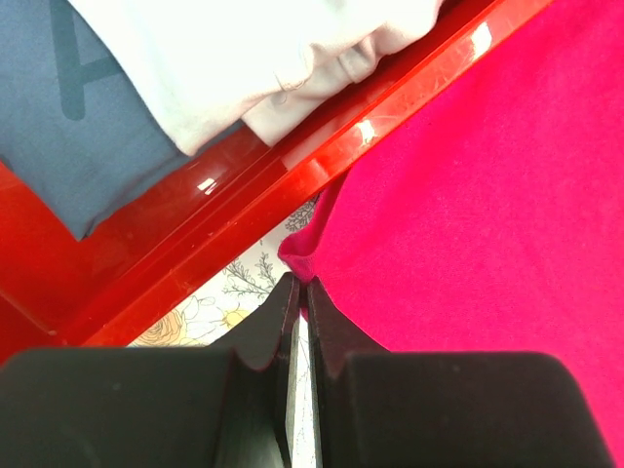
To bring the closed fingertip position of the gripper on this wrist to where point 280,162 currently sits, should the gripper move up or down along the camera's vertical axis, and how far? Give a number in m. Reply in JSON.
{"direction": "up", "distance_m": 0.057}

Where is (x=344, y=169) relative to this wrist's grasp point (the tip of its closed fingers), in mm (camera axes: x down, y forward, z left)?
(-44, -3, -17)

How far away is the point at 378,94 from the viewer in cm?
14.8

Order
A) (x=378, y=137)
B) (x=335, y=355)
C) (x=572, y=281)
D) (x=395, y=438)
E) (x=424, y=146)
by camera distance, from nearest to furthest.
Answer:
(x=395, y=438), (x=335, y=355), (x=378, y=137), (x=424, y=146), (x=572, y=281)

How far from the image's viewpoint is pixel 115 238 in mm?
227

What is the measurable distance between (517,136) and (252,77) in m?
0.14

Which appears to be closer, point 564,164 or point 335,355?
point 335,355

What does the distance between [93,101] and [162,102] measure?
0.04 metres

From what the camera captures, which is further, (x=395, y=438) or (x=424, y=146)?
(x=424, y=146)

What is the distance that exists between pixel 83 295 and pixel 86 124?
11.0 cm

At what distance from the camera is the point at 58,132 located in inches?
7.17

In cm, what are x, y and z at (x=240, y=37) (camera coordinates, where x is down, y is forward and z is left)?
(-8.8, 16.7, 2.8)

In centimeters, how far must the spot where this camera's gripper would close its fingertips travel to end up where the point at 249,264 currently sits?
9.7

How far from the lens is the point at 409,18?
14.6cm

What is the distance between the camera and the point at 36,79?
0.580ft

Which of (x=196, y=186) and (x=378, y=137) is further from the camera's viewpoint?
(x=196, y=186)

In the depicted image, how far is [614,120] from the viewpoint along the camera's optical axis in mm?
209

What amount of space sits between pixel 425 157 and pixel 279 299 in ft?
0.42

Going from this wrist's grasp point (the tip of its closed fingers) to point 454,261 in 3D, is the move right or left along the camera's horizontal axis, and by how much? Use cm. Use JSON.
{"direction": "right", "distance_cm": 8.2}

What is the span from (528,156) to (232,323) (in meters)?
0.20

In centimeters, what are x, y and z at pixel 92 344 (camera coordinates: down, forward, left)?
(4.7, 16.5, 9.2)

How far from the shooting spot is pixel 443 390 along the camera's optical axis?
0.104 feet

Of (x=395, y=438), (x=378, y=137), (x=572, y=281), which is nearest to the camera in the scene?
(x=395, y=438)

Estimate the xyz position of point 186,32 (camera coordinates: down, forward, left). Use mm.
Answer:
(-91, 167, 52)

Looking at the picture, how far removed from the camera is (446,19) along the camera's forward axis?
0.515 feet

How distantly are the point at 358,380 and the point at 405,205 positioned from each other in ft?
0.56

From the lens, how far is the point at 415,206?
199 mm
